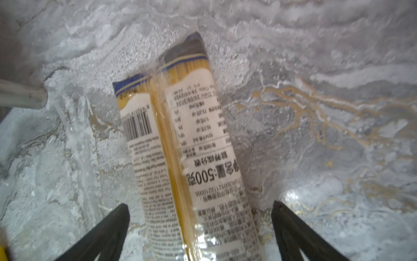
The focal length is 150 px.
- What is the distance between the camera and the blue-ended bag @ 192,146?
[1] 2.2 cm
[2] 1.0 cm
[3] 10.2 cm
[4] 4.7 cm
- 3
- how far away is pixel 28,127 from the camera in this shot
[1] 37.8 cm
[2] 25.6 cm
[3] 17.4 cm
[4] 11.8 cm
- 3
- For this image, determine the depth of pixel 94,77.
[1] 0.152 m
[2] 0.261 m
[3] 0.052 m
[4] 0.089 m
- 1
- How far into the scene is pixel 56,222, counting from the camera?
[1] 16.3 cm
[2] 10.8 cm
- 1
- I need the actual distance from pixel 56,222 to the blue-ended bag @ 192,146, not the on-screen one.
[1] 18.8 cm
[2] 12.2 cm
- 1
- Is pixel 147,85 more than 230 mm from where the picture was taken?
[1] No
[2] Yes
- 1
